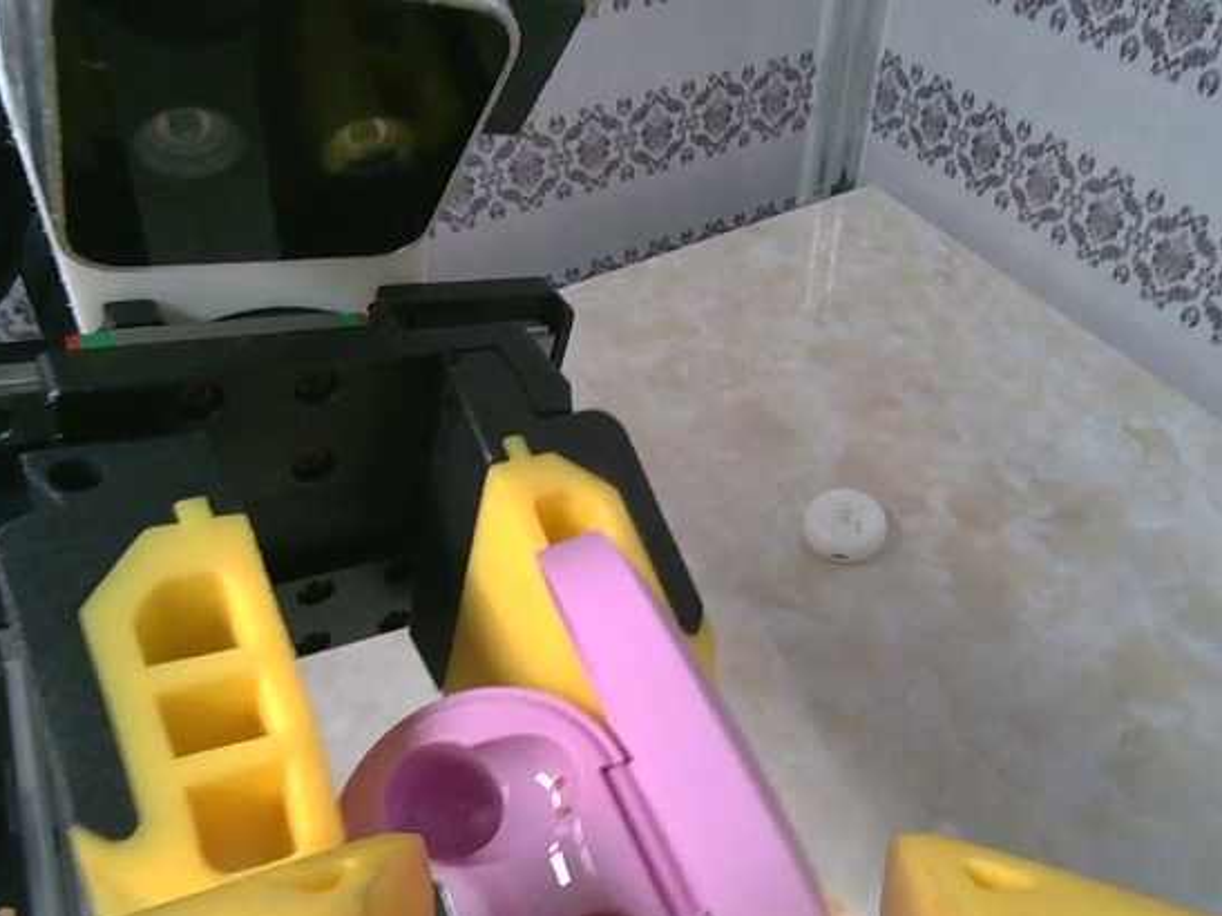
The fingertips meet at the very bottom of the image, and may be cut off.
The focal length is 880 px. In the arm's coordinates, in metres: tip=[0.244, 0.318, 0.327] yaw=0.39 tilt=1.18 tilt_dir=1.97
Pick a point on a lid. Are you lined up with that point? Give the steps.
Lid: at (724, 825)
Going straight down, the gripper lands at: (658, 877)
Offset right in the picture ≈ 0.006 m
Offset up in the picture ≈ -0.001 m
Picture right, in the arm's axes = (cos(yaw), sin(yaw)) = (cos(0.39), sin(0.39)) = (0.925, 0.380)
Picture up, in the arm's axes = (-sin(yaw), cos(yaw)) = (-0.380, 0.925)
Move = offset right × picture right + offset up × picture up = 0.006 × (0.925, 0.380) + (-0.001) × (-0.380, 0.925) = (0.006, 0.001) m
New position = tip + move = (0.244, 0.318) + (0.006, 0.001) = (0.250, 0.319) m
Length of the move = √(0.006² + 0.001²) = 0.006 m
Lined up (within 0.02 m)? 0.006 < 0.02, so yes
